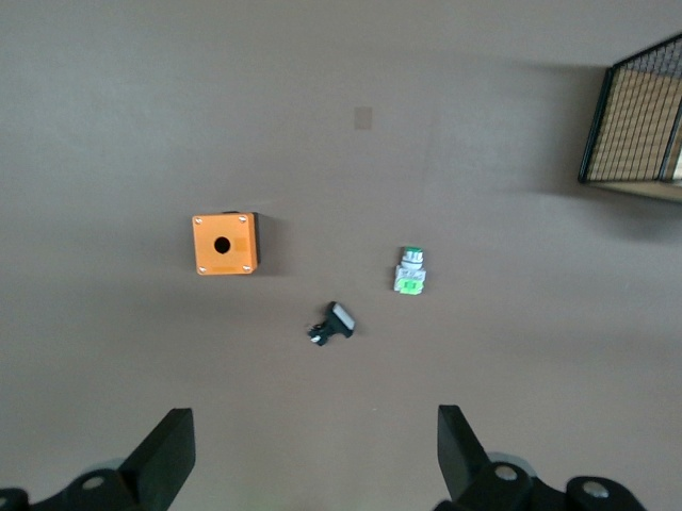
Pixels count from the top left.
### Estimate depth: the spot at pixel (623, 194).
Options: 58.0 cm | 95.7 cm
58.0 cm

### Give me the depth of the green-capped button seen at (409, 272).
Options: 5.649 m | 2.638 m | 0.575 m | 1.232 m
0.575 m

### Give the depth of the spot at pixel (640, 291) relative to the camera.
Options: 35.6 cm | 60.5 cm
60.5 cm

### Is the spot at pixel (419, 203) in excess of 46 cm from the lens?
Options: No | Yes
Yes

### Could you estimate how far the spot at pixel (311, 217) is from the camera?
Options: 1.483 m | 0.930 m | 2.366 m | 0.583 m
0.583 m

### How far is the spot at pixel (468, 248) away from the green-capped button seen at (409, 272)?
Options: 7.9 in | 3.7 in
3.7 in

